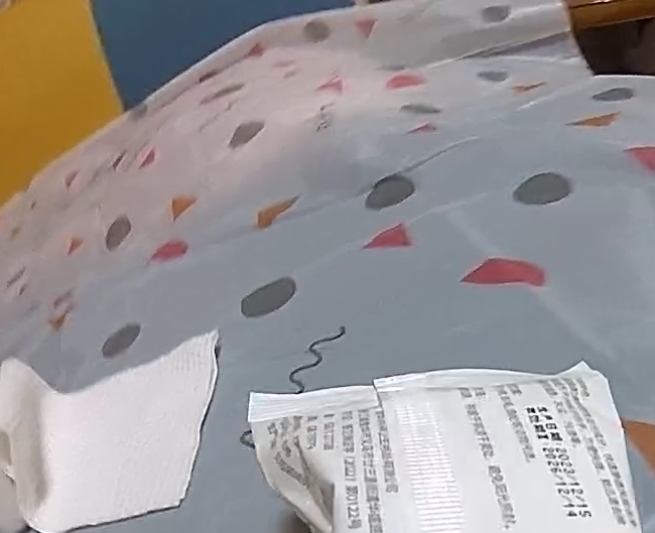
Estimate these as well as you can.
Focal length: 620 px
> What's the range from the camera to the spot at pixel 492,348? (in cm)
Depth: 22.2 centimeters.
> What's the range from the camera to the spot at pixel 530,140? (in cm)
Estimated at 38.4 centimeters.
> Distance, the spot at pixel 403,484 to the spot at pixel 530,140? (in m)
My estimate is 0.320 meters.
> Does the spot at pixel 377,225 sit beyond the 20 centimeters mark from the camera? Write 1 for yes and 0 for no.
1
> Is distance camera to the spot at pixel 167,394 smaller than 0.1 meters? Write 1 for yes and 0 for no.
0
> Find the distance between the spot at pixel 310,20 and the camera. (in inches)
Its depth is about 29.9 inches.
